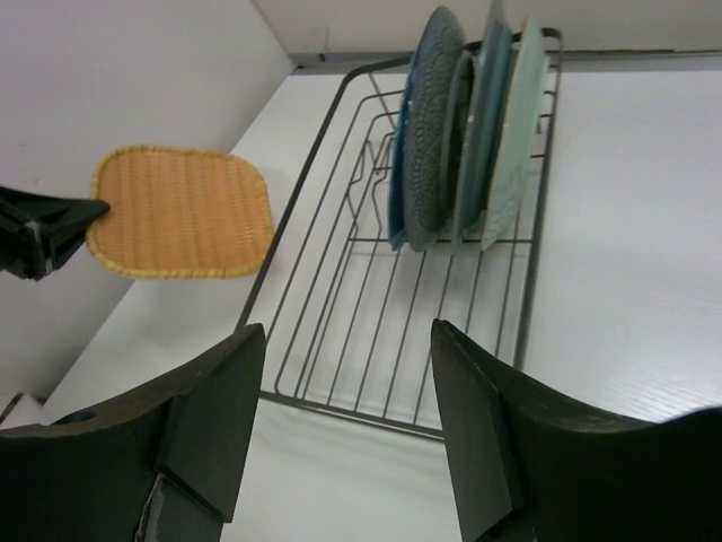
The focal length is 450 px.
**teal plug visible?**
no

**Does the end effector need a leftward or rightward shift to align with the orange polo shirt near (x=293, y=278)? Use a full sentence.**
I don't see any orange polo shirt in this image.

**Robot, is the rack near (x=384, y=339) under 500 mm from your finger tips?**
yes

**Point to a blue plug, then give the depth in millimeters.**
I'd need a view that shows the blue plug, and this one doesn't.

